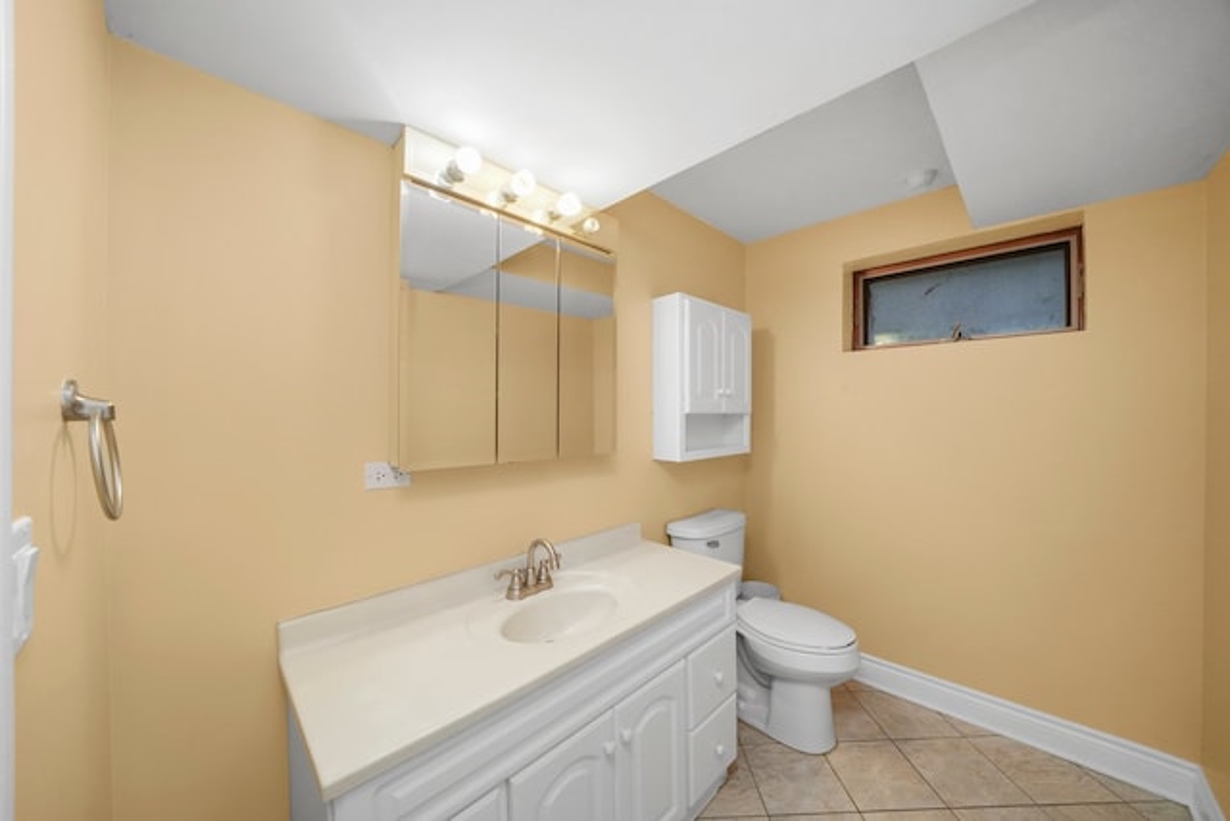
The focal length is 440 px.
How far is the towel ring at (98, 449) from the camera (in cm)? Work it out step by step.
Endpoints: (64, 381), (122, 512)
Actual size ≈ 21.4 cm
Size in the image = sqrt((122 - 64)^2 + (512 - 381)^2) = 143 px
Distance = focal length * actual size / size in the image = 440 * 21.4 / 143 = 65.8 cm
